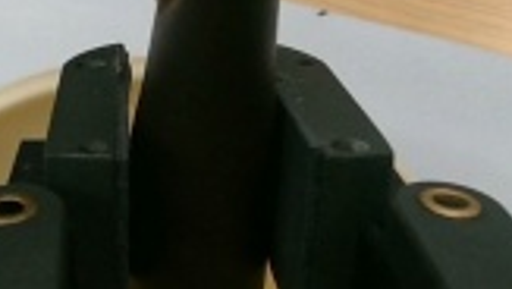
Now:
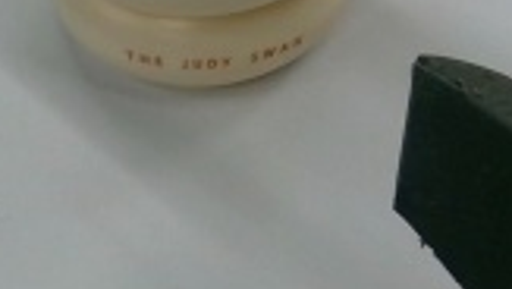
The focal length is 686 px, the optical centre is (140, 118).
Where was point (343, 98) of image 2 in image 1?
out of view
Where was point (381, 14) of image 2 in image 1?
out of view
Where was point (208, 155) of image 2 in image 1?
out of view
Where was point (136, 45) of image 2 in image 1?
out of view
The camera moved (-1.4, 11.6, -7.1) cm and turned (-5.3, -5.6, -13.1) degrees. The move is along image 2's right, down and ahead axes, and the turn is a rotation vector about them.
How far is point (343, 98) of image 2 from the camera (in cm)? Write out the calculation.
Same point in image 1: out of view, so can't triangulate
Depth by eye ≈ 21.6 cm
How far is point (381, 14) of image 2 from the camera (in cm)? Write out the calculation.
Same point in image 1: out of view, so can't triangulate
Depth by eye ≈ 23.4 cm
